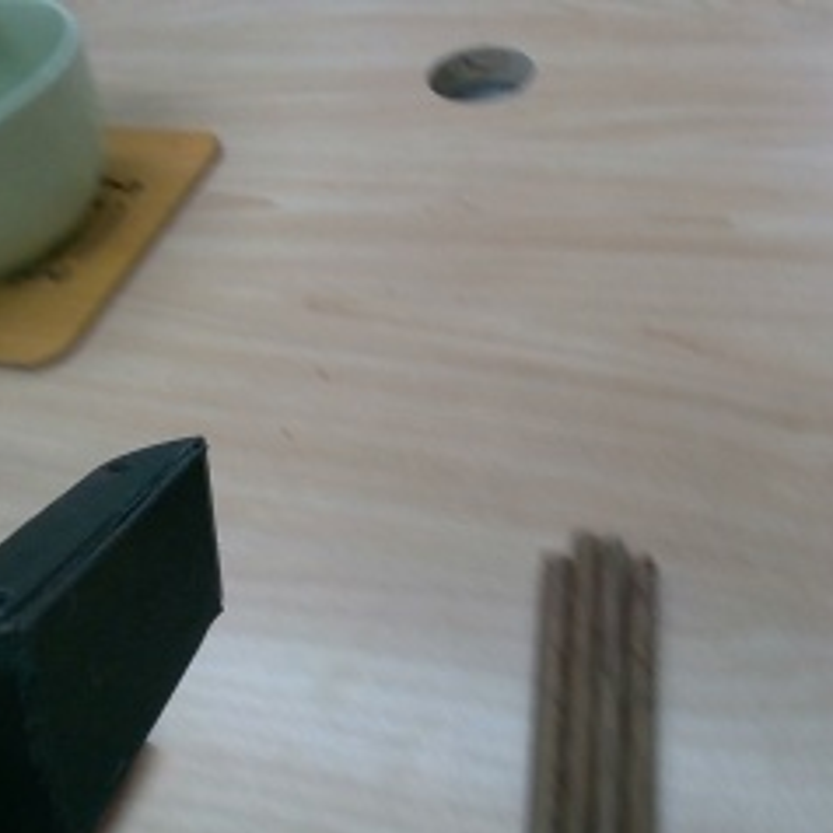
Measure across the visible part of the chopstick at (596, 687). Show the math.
Real span ≈ 2.6 cm
Opposite edges: (537, 687), (652, 687)
Apparent span = 652 - 537 = 115 px
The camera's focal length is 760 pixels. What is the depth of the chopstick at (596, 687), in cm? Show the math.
Depth = focal length * real span / apparent span = 760 * 2.6 / 115 = 17.2 cm
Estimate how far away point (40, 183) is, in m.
0.26
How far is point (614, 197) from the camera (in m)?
0.29
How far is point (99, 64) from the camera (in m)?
0.40
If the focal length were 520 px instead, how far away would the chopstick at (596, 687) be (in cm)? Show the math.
Depth = focal length * real span / apparent span = 520 * 2.6 / 115 = 11.8 cm
